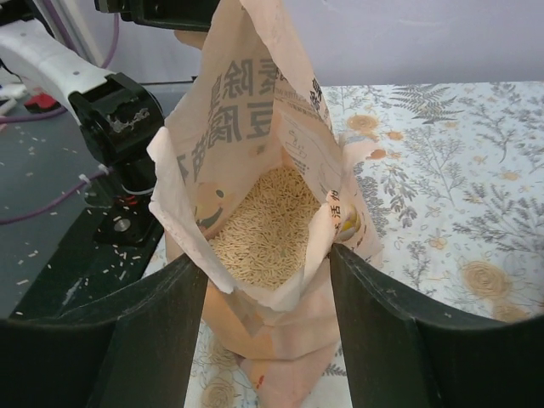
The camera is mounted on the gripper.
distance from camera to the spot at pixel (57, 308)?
Estimated at 13.3 inches.
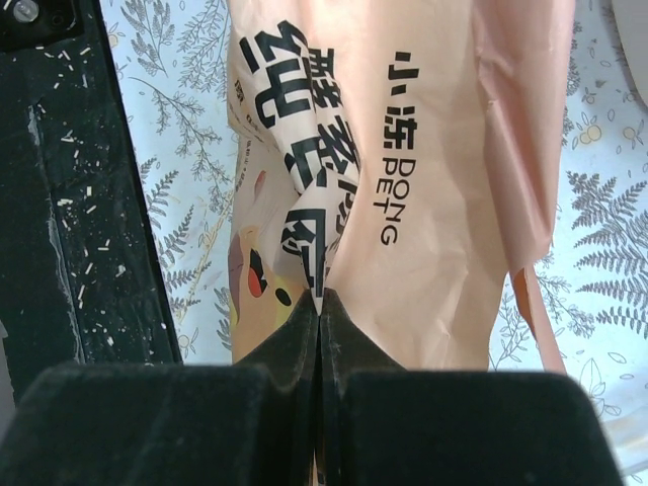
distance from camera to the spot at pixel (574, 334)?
Estimated at 10.5 inches.
